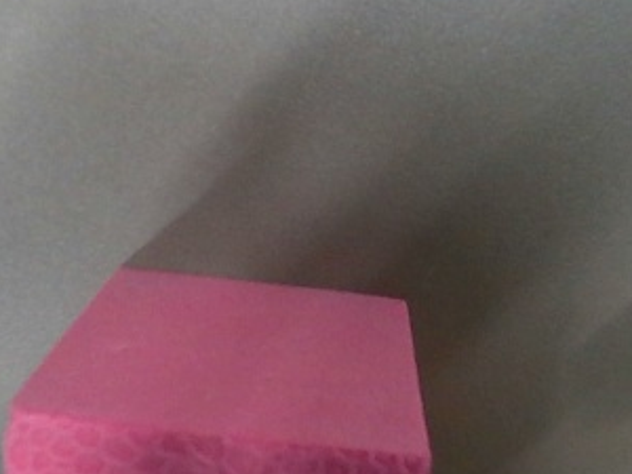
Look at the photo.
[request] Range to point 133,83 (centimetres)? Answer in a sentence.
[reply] In this image, the depth of point 133,83 is roughly 15.5 cm.
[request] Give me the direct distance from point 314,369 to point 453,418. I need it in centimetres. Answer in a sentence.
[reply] Point 453,418 lies at a distance from point 314,369 of about 5.3 cm.
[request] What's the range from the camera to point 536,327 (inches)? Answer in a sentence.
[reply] The estimated depth of point 536,327 from the camera is 6.6 in.
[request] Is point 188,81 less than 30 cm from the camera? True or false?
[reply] True
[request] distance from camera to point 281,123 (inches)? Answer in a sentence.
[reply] Measured from the camera, point 281,123 is 6.1 in away.
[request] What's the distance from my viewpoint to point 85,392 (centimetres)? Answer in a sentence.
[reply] Along the camera's viewing axis, point 85,392 is 11.8 cm out.
